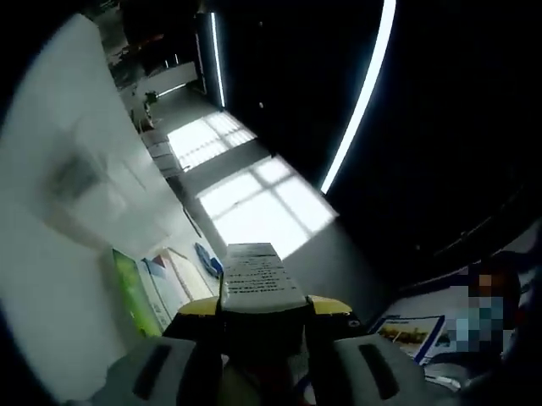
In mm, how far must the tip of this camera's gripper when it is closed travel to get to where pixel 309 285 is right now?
2518

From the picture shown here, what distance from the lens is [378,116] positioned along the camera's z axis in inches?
60.32

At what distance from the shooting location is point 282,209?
9.650 feet

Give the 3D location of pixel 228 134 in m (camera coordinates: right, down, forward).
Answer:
(-0.920, -1.827, 3.767)

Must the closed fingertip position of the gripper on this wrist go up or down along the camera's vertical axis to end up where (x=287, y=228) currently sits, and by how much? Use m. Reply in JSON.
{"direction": "down", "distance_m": 0.178}

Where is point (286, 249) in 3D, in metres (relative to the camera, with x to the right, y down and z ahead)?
(0.273, 0.530, 2.613)

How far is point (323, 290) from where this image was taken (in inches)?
91.86

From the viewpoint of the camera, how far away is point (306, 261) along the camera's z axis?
253.3 centimetres

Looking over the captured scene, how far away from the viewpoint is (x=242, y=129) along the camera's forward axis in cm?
390.3

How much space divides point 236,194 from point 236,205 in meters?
0.204

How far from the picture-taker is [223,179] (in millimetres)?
3151

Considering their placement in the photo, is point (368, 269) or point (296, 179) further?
point (296, 179)

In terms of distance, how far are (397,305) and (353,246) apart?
1299 mm

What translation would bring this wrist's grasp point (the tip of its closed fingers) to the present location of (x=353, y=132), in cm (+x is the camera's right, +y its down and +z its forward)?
(90.7, -91.8, 147.4)

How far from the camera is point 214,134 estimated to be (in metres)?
3.730

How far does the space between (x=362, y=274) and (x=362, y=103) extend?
7.845 ft

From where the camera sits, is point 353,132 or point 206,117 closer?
point 353,132

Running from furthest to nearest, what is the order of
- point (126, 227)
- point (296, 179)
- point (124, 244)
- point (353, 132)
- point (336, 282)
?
point (296, 179)
point (336, 282)
point (353, 132)
point (126, 227)
point (124, 244)

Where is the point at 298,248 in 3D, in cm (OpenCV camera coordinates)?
(45.3, 51.0, 262.4)

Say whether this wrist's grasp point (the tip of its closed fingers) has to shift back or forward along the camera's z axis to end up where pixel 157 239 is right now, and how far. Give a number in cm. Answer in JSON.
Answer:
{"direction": "forward", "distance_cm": 31.1}

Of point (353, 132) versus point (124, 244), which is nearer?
point (124, 244)

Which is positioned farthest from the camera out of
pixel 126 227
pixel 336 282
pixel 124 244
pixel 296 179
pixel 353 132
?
pixel 296 179

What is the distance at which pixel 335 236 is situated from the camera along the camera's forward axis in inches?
108.59

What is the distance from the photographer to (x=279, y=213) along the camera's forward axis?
114.24 inches

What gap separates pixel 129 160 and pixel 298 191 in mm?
2868

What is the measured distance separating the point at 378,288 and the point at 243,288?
3051 millimetres

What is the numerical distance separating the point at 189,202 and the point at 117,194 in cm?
279.4
